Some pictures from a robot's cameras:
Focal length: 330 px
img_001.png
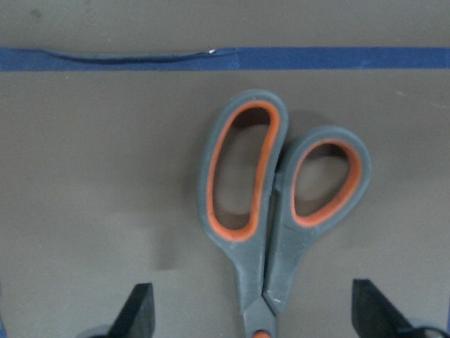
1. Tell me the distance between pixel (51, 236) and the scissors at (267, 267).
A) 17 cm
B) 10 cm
B
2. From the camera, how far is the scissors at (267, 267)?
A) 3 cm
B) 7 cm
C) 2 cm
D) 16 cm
D
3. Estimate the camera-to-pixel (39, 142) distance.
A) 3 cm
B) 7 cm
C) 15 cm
C
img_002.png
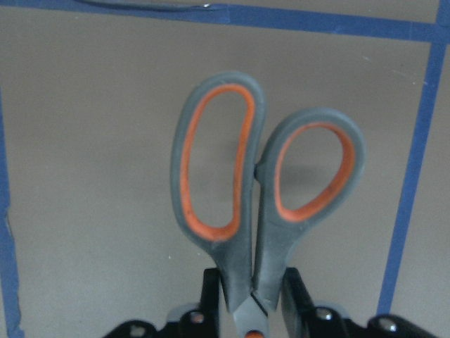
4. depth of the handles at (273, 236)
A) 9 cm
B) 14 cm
B
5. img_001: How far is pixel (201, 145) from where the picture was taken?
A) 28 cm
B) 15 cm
B
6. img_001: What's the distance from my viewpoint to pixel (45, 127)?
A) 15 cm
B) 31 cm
A
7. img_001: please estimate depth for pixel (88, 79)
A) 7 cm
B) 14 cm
B
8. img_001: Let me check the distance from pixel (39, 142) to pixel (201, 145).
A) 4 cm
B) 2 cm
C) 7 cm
C
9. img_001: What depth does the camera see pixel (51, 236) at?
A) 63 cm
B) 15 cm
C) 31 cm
B
